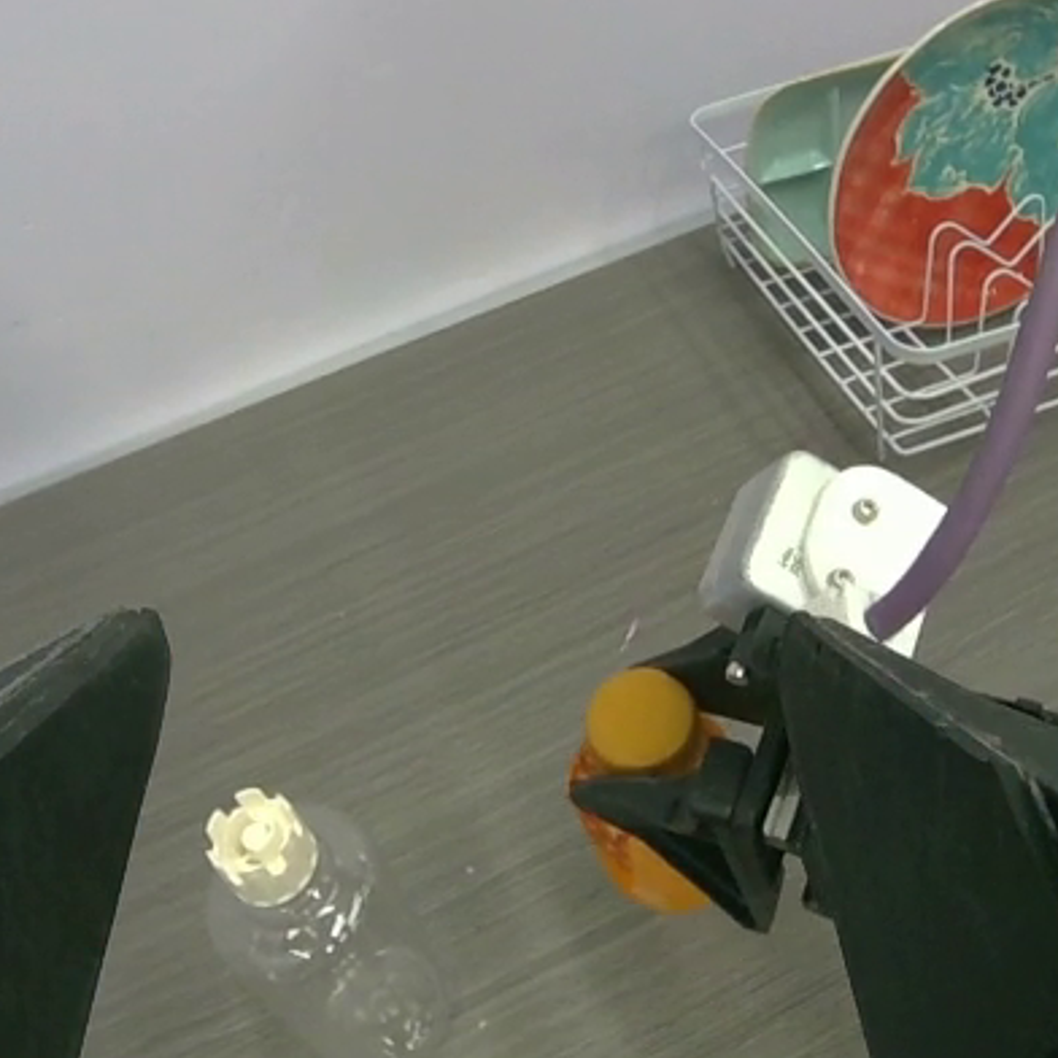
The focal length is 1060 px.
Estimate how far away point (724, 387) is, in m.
0.729
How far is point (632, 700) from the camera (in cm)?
36.7
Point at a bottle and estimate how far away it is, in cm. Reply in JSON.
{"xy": [311, 927], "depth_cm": 37.1}
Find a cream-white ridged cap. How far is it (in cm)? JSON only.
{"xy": [263, 851], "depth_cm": 35.1}
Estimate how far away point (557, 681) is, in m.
0.593
